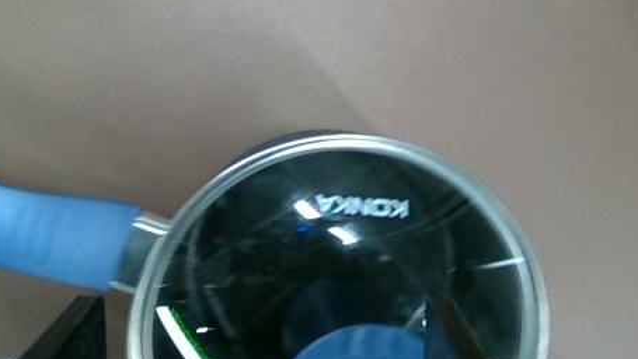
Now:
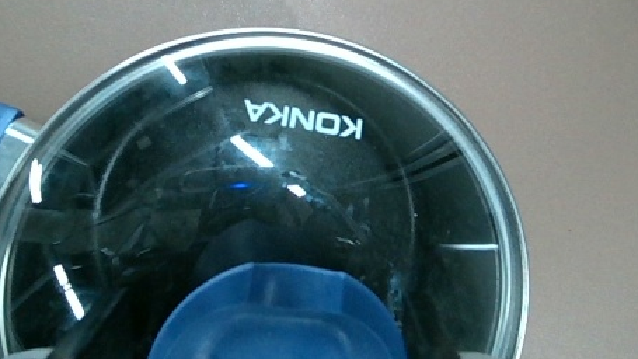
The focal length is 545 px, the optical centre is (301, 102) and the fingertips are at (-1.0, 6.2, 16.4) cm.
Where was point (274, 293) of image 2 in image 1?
[356, 348]
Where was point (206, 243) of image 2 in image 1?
[293, 297]
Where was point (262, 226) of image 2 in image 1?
[333, 281]
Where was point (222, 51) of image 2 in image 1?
[294, 152]
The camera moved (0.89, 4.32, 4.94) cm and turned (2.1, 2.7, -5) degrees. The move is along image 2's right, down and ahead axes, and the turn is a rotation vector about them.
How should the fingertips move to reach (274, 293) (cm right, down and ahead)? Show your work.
In image 1: (356, 348)
Lens distortion: small
Corrected for the turn = (356, 348) rotated by (-2.1, -2.7, 5) degrees = (308, 375)
Shift in y = 375 - 293 = 82 px
Pixels from centre = 375 - 102 = 273 px
Depth = (focal length * move down - pixels from centre * move ahead) / shift = (545 * 4.32 - 273 * 4.94) / 82 = (2354.4 - 1348.62) / 82 = 1005.78 / 82 = 12.3 cm
Right of the camera = (x - centre x) * depth / focal length = (274 - 301) * 12.3 / 545 = -0.6 cm
Down from the camera = (y - centre y) * depth / focal length = (293 - 102) * 12.3 / 545 = 4.3 cm
From the fingertips = (right, down, depth) - fingertips = (-0.6, 4.3, 12.3) - (-1.0, 6.2, 16.4) = (0.4, -1.9, -4.1) cm
Is that point where the fingertips would close? no
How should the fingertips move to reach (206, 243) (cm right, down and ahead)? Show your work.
In image 1: (293, 297)
Lens distortion: small
Corrected for the turn = (293, 297) rotated by (-2.1, -2.7, 5) degrees = (249, 318)
Shift in y = 318 - 243 = 75 px
Pixels from centre = 318 - 102 = 216 px
Depth = (focal length * move down - pixels from centre * move ahead) / shift = (545 * 4.32 - 216 * 4.94) / 75 = (2354.4 - 1067.04) / 75 = 1287.36 / 75 = 17.2 cm
Right of the camera = (x - centre x) * depth / focal length = (206 - 301) * 17.2 / 545 = -3.0 cm
Down from the camera = (y - centre y) * depth / focal length = (243 - 102) * 17.2 / 545 = 4.4 cm
From the fingertips = (right, down, depth) - fingertips = (-3.0, 4.4, 17.2) - (-1.0, 6.2, 16.4) = (-2.0, -1.8, 0.8) cm
Is that point where the fingertips would close? maybe
